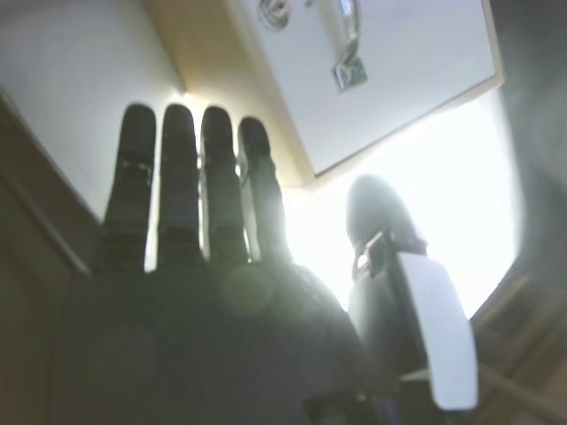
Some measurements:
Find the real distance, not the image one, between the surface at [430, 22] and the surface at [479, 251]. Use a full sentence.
The direct distance between the surface at [430, 22] and the surface at [479, 251] works out to 494 mm.
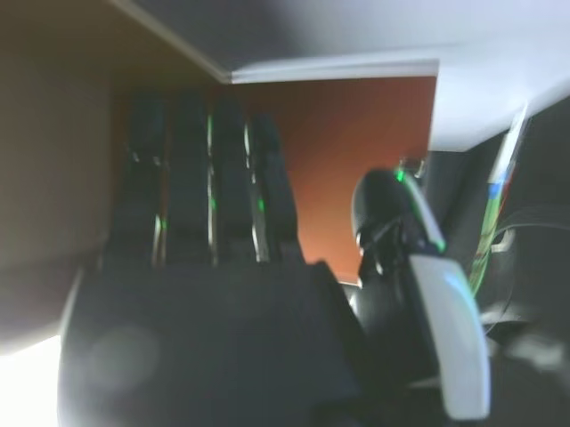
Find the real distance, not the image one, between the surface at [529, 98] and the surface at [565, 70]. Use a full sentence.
The direct distance between the surface at [529, 98] and the surface at [565, 70] works out to 65 mm.
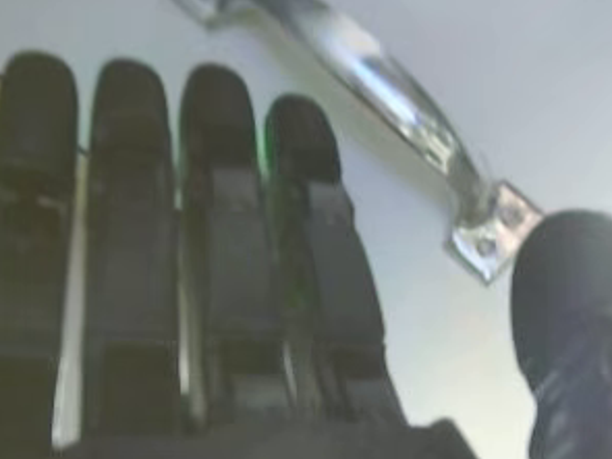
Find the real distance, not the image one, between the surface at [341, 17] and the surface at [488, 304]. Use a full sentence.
The direct distance between the surface at [341, 17] and the surface at [488, 304] works out to 97 mm.
